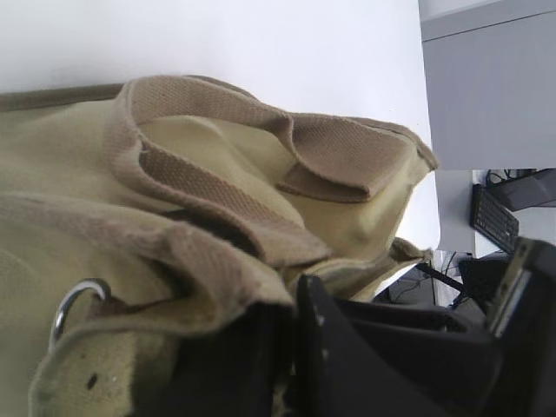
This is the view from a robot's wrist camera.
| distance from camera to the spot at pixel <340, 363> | 8cm. |
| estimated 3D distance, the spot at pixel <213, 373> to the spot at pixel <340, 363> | 2cm. |
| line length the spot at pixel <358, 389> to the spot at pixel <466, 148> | 88cm. |
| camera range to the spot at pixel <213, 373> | 7cm. |
